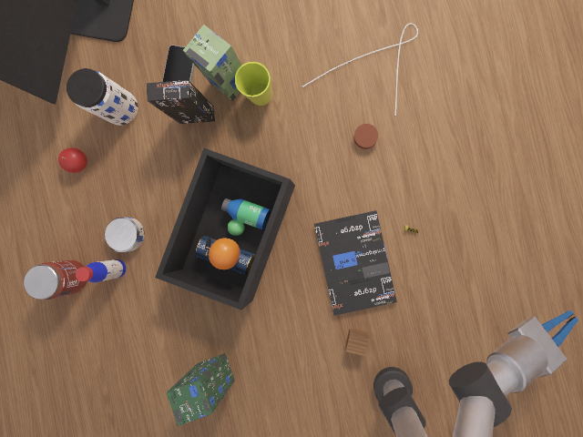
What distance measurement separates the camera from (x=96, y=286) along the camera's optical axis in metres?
1.055

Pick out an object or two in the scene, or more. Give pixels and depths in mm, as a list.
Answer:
- book (355,262): 972 mm
- cube (356,341): 937 mm
- jar (53,279): 949 mm
- box (214,60): 851 mm

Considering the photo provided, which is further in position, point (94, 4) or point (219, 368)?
point (94, 4)

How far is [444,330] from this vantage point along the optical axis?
0.958 m

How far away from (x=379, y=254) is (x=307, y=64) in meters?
0.500

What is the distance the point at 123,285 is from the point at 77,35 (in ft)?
2.087

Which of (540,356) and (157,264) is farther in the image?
(157,264)

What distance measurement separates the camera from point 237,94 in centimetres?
102.9

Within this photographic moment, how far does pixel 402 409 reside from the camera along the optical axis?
775mm

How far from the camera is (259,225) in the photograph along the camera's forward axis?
95.6 centimetres

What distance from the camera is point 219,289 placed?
958 mm

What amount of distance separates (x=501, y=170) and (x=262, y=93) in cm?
59.4

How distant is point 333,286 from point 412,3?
28.40 inches

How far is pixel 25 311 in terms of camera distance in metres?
1.072

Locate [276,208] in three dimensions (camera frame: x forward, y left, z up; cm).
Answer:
(89.2, 3.1, 2.0)

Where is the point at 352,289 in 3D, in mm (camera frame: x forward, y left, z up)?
(970, -147, -170)

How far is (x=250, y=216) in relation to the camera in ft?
3.126
